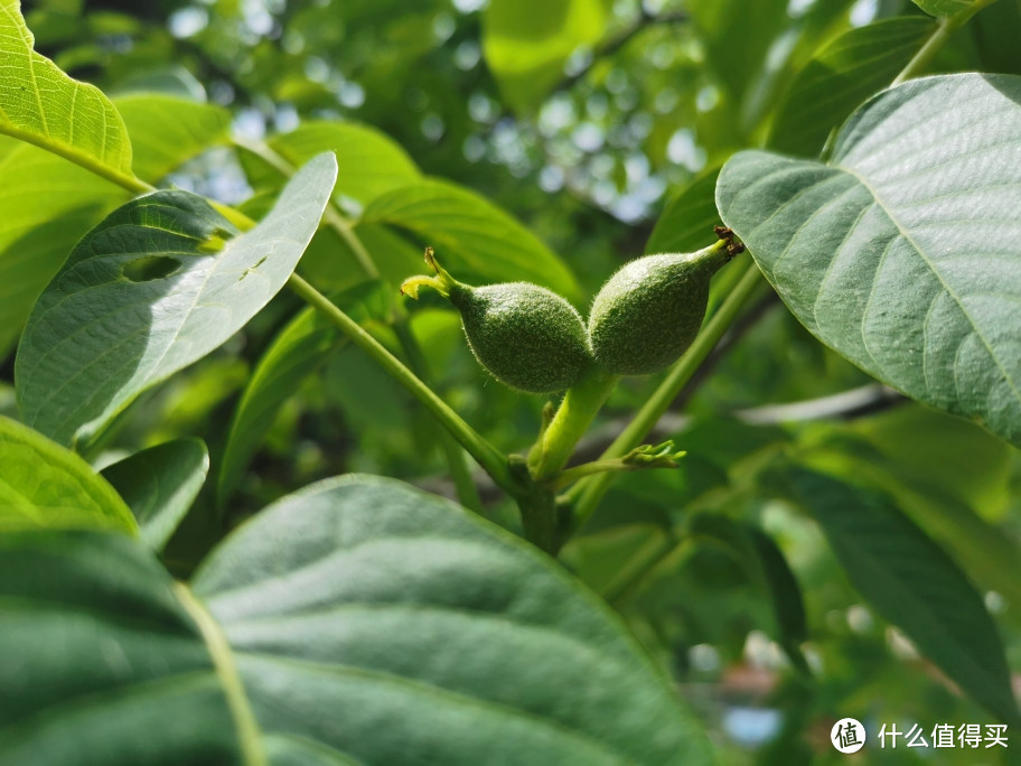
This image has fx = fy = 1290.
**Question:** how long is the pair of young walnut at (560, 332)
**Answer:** Somewhere around 4.7 centimeters.

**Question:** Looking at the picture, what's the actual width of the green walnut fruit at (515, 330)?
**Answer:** I'd put it at 1.6 centimeters.

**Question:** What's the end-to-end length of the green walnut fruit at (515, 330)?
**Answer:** Looks like 3.0 centimeters.

